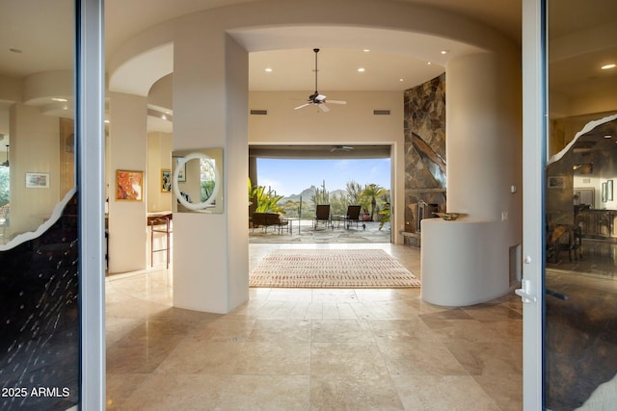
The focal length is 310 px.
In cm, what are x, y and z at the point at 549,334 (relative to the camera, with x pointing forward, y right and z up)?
(142, 111, -59)

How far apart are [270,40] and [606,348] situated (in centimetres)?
416

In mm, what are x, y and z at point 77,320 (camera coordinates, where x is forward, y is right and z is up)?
(1336, -997, -495)

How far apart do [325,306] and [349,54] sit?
4945 mm

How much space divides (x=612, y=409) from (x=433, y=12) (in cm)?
412

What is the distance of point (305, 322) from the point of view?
11.1ft

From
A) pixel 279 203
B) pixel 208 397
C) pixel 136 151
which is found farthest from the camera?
pixel 279 203

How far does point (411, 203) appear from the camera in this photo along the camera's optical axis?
28.3ft

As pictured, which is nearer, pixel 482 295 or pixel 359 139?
pixel 482 295

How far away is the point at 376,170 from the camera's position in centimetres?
1323

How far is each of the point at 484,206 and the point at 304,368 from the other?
3257 mm

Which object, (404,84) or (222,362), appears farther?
(404,84)

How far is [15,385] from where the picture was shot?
46.7 inches

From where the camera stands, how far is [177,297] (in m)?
3.88

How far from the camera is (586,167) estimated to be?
1.38 meters

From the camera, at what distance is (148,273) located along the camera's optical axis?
5496mm

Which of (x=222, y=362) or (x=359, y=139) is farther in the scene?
(x=359, y=139)

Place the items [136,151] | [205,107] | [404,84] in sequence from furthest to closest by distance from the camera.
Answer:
[404,84] → [136,151] → [205,107]

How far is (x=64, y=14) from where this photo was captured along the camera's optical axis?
1313 mm

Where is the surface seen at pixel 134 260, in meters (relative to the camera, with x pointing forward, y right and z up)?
(5.65, -3.18, -1.00)

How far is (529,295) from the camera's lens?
4.80 ft

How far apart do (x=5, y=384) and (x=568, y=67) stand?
8.76 feet

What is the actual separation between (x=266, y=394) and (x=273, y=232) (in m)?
9.28
